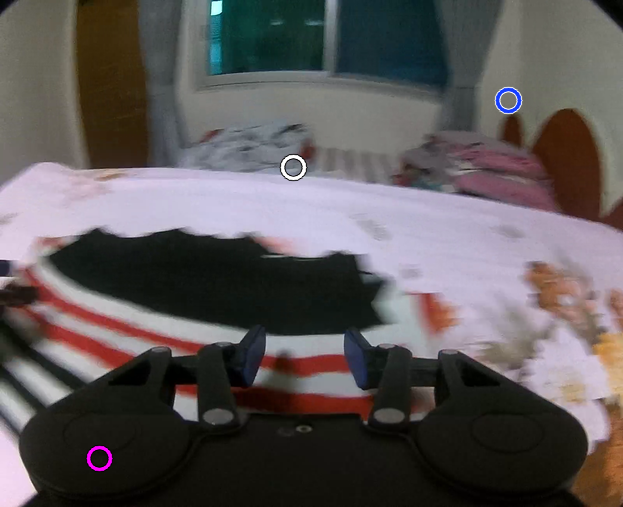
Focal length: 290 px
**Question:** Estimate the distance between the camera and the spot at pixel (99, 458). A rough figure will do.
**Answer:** ~3 centimeters

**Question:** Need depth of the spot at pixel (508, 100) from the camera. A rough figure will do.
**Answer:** ~131 centimeters

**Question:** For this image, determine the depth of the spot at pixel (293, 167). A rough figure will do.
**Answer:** ~125 centimeters

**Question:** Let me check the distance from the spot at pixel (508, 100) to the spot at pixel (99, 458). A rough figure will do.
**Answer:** ~216 centimeters

